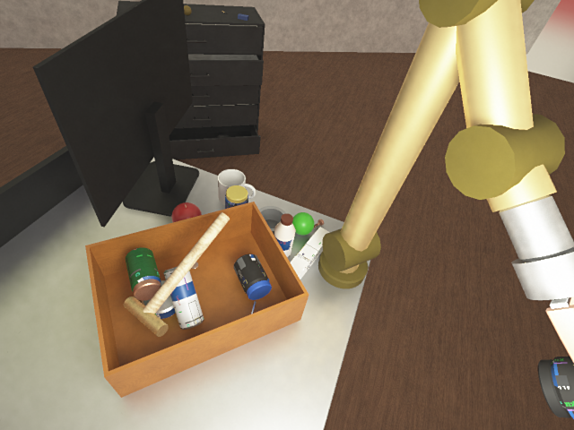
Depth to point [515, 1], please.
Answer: 39.5 centimeters.
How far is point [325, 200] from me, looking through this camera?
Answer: 214.0 centimeters.
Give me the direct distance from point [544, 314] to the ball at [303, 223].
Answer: 159.8 centimeters.
